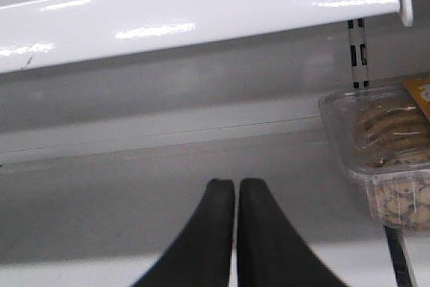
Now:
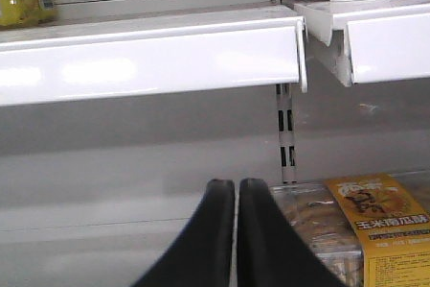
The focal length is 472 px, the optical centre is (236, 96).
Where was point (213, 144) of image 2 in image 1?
[275, 48]
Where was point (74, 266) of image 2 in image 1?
[149, 176]
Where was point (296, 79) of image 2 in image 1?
[396, 8]
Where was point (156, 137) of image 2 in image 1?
[214, 46]
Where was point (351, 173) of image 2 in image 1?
out of view
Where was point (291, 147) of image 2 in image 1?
[362, 45]
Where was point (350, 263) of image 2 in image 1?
out of view
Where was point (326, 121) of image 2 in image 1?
hidden
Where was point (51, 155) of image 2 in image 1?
[111, 71]
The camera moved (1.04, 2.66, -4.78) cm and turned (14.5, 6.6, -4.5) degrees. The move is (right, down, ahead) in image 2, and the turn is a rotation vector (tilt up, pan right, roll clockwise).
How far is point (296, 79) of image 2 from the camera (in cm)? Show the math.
Same point in image 1: (396, 8)
Lens distortion: small
Without the rotation = (396, 8) rotated by (-14.5, -6.6, 4.5) degrees = (337, 140)
Shift in y = 140 − 79 = 61 px
Pixels from centre = 140 − 96 = 44 px
Depth = (focal length × move down − pixels from centre × move ahead) / shift = (472 × 2.66 − 44 × (-4.78)) / 61 = (1255.52 − (-210.32)) / 61 = 1465.84 / 61 = 24.0 cm
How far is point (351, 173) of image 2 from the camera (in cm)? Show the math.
Same point in image 1: out of view, so can't triangulate
Depth ≈ 61.9 cm
